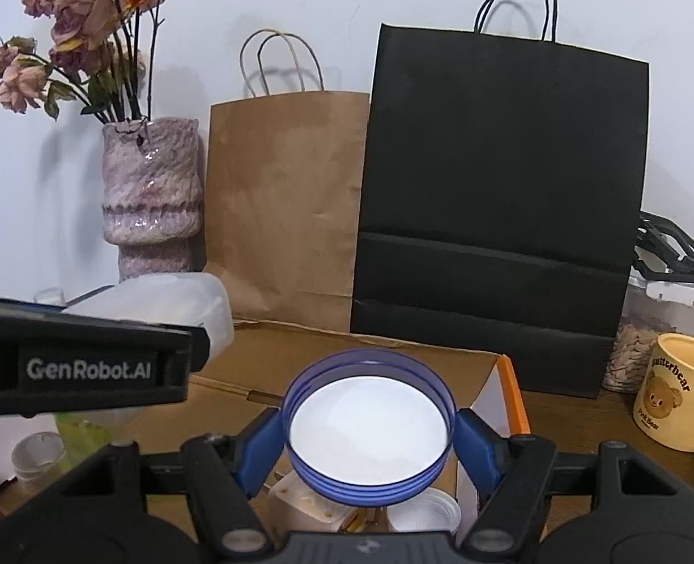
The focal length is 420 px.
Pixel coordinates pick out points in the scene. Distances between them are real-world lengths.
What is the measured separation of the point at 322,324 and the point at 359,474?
323mm

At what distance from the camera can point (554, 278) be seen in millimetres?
343

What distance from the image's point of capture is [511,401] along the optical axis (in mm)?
223

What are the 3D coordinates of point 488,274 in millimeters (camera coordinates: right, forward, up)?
(125, 362, 7)

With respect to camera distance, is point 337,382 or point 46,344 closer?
point 46,344

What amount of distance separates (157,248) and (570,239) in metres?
0.449

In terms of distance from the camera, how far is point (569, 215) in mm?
326

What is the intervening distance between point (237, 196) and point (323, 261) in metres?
0.134

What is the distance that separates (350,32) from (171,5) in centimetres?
29.2

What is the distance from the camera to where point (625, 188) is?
0.994ft

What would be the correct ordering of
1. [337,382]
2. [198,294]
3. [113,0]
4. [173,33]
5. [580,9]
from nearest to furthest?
1. [337,382]
2. [198,294]
3. [113,0]
4. [580,9]
5. [173,33]

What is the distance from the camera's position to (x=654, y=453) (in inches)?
10.32

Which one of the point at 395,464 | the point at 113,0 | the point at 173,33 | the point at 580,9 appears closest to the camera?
the point at 395,464

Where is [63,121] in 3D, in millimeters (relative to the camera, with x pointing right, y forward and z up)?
(-516, 600, 303)

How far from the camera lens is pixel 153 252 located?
0.476 meters

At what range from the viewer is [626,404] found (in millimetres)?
337

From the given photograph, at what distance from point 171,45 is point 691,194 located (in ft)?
2.350

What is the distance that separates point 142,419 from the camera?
29.2cm

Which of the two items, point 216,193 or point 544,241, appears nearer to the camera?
point 544,241

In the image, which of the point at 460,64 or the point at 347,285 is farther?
the point at 347,285

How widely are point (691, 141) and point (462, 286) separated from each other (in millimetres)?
353

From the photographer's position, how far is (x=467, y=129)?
340 millimetres

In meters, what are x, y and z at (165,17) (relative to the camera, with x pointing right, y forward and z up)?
(-0.273, 0.495, 0.398)
